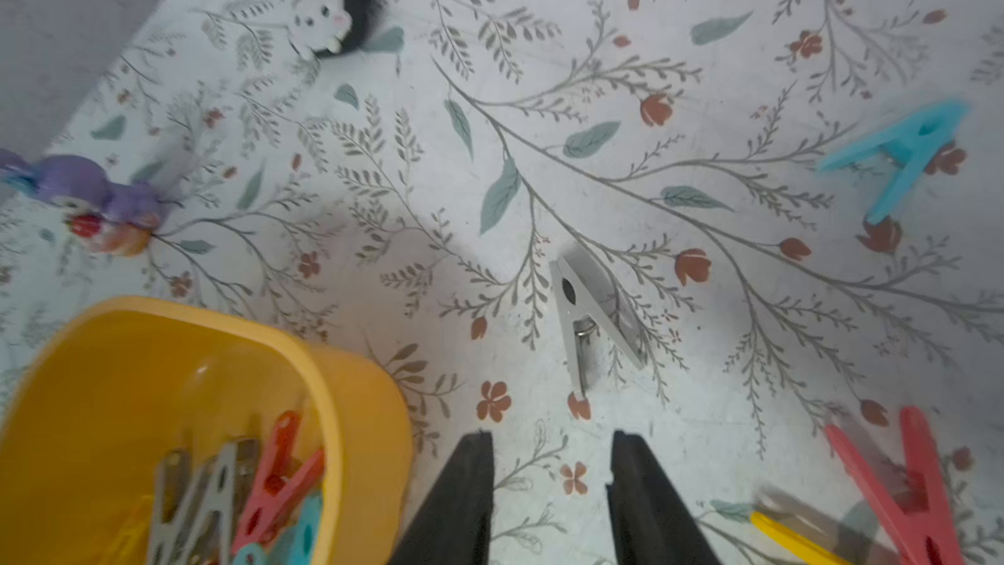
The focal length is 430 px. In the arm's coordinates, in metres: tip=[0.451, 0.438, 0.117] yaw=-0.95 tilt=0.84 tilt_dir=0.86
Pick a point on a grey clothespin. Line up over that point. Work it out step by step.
Grey clothespin: at (589, 320)
Spot straight below the gripper: (606, 427)
Error right in the image: about -0.005 m
Error up in the image: about 0.041 m
Image right, in the arm's axes = (cos(yaw), sin(yaw)) = (cos(-0.95), sin(-0.95)) = (0.582, -0.813)
Image up, in the arm's axes = (-sin(yaw), cos(yaw)) = (0.813, 0.582)
Move = error right * image right + error up * image up = -0.005 * (0.582, -0.813) + 0.041 * (0.813, 0.582) = (0.030, 0.028) m
New position = tip + move = (0.451, 0.438) + (0.030, 0.028) = (0.481, 0.466) m
Distance to move = sqrt(0.030^2 + 0.028^2) = 0.041 m
Lined up before moving (within 0.02 m)? 0.041 >= 0.02, so no
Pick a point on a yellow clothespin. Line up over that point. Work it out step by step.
Yellow clothespin: at (821, 564)
Spot straight below the gripper: (606, 427)
Error right in the image: about 0.073 m
Error up in the image: about -0.036 m
Image right, in the arm's axes = (cos(yaw), sin(yaw)) = (cos(-0.95), sin(-0.95)) = (0.582, -0.813)
Image up, in the arm's axes = (-sin(yaw), cos(yaw)) = (0.813, 0.582)
Move = error right * image right + error up * image up = 0.073 * (0.582, -0.813) + (-0.036) * (0.813, 0.582) = (0.013, -0.080) m
New position = tip + move = (0.451, 0.438) + (0.013, -0.080) = (0.464, 0.358) m
Distance to move = sqrt(0.013^2 + (-0.080)^2) = 0.081 m
Lined up before moving (within 0.02 m)? 0.081 >= 0.02, so no
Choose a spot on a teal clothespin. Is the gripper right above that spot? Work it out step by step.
Teal clothespin: at (900, 156)
Spot straight below the gripper: (606, 427)
Error right in the image: about 0.124 m
Error up in the image: about 0.098 m
Image right, in the arm's axes = (cos(yaw), sin(yaw)) = (cos(-0.95), sin(-0.95)) = (0.582, -0.813)
Image up, in the arm's axes = (-sin(yaw), cos(yaw)) = (0.813, 0.582)
Move = error right * image right + error up * image up = 0.124 * (0.582, -0.813) + 0.098 * (0.813, 0.582) = (0.152, -0.044) m
New position = tip + move = (0.451, 0.438) + (0.152, -0.044) = (0.603, 0.394) m
Distance to move = sqrt(0.152^2 + (-0.044)^2) = 0.158 m
Lined up (within 0.02 m)? 0.158 >= 0.02, so no
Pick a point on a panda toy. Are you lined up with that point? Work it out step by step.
Panda toy: at (333, 16)
Spot straight below the gripper: (606, 427)
Error right in the image: about -0.149 m
Error up in the image: about 0.204 m
Image right, in the arm's axes = (cos(yaw), sin(yaw)) = (cos(-0.95), sin(-0.95)) = (0.582, -0.813)
Image up, in the arm's axes = (-sin(yaw), cos(yaw)) = (0.813, 0.582)
Move = error right * image right + error up * image up = -0.149 * (0.582, -0.813) + 0.204 * (0.813, 0.582) = (0.079, 0.240) m
New position = tip + move = (0.451, 0.438) + (0.079, 0.240) = (0.530, 0.678) m
Distance to move = sqrt(0.079^2 + 0.240^2) = 0.253 m
Lined up (within 0.02 m)? 0.253 >= 0.02, so no
